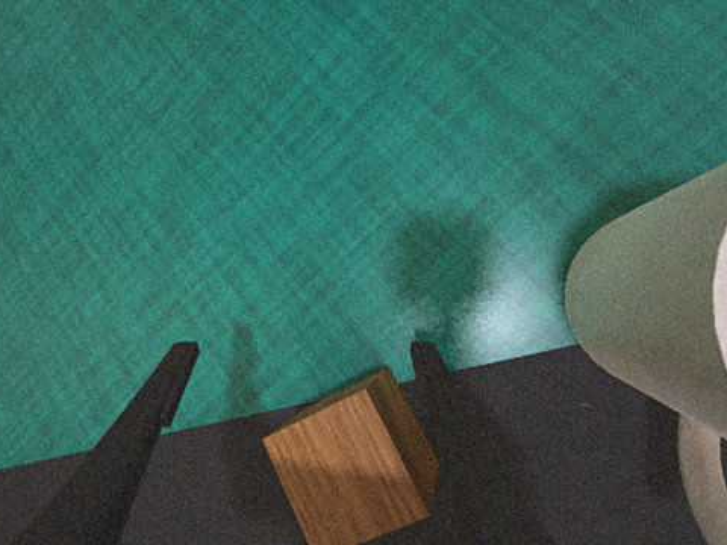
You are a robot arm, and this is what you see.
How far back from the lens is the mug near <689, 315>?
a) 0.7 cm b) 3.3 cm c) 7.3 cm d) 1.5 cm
c
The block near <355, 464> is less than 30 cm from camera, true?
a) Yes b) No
a
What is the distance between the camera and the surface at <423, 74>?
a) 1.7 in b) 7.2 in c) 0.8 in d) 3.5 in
b
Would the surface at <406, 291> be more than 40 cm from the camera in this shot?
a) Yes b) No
b
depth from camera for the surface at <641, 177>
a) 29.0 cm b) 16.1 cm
b
